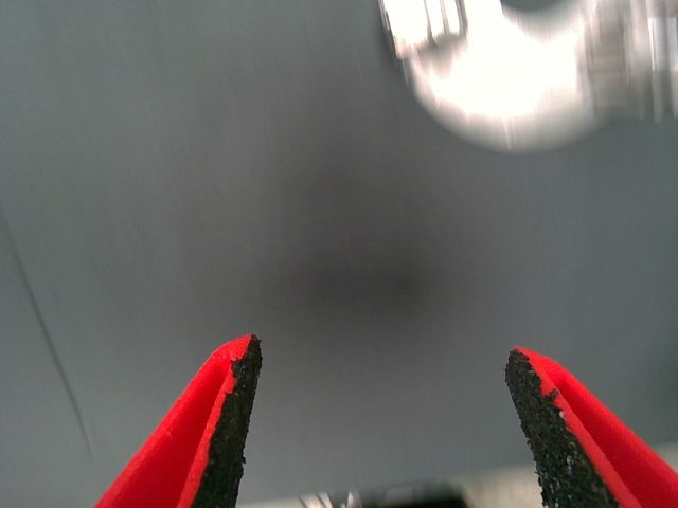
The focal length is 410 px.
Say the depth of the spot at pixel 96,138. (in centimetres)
17.5
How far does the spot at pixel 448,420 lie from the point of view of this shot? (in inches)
9.8
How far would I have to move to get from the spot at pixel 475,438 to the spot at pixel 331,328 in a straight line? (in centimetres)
12.2
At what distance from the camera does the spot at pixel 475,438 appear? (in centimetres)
25.6
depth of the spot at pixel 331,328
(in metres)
0.219
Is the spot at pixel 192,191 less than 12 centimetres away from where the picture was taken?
no
